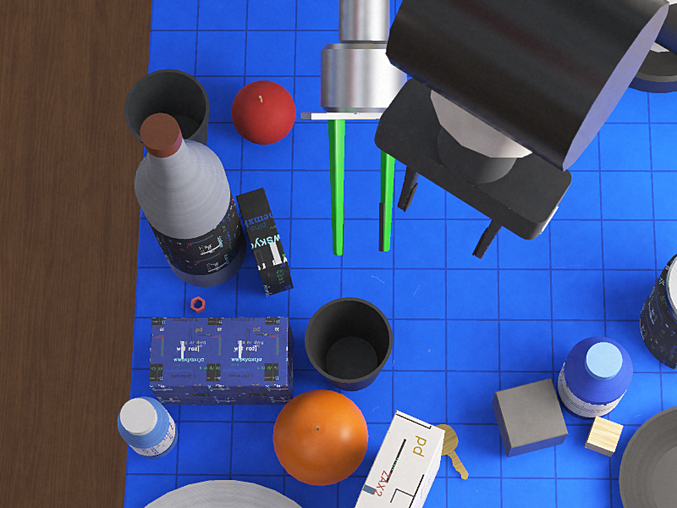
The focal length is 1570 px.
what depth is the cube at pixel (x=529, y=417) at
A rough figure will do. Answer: about 1.4 m
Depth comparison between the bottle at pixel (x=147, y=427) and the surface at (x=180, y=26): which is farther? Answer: the surface at (x=180, y=26)
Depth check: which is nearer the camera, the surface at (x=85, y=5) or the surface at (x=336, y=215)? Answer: the surface at (x=336, y=215)
